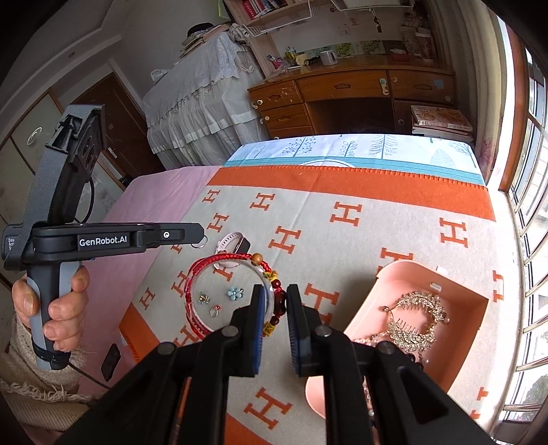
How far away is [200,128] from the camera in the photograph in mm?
1410

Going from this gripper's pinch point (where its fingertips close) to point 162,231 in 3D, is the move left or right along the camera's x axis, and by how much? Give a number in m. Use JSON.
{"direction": "left", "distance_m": 0.090}

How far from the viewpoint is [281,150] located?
522mm

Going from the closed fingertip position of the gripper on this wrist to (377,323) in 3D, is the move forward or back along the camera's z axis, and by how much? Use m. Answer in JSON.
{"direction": "forward", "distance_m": 0.072}

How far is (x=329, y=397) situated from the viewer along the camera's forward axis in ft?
0.147

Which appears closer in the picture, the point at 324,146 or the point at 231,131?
the point at 324,146

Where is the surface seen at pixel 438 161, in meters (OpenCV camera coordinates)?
(0.318, -0.144, 0.295)

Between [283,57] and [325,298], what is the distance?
1.657m

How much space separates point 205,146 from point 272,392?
173.0 cm

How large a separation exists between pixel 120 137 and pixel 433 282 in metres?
3.652

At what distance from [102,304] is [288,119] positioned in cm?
145.5

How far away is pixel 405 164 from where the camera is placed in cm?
32.5

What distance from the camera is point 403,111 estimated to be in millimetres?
750

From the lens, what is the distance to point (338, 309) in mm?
236

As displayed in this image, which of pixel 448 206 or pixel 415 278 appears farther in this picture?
pixel 448 206

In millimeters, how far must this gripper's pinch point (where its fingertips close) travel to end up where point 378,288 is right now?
138

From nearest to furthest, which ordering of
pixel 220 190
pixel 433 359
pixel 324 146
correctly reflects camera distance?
pixel 433 359, pixel 324 146, pixel 220 190

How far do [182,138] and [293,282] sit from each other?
1.820m

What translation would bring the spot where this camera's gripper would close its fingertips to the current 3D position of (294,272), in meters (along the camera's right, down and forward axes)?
(0.027, 0.016, 0.162)

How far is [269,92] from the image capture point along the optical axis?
1.044m

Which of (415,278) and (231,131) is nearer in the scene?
(415,278)

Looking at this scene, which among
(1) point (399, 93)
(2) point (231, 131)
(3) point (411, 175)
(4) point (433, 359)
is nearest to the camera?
(4) point (433, 359)

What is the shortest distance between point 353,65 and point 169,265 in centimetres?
116.1

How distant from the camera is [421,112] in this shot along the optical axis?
0.567 meters

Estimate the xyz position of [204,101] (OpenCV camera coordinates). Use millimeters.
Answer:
(-506, -972, 1223)

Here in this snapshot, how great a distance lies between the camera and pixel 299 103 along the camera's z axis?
3.379 ft

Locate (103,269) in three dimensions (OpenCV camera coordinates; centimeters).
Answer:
(-97.2, 19.3, 88.2)
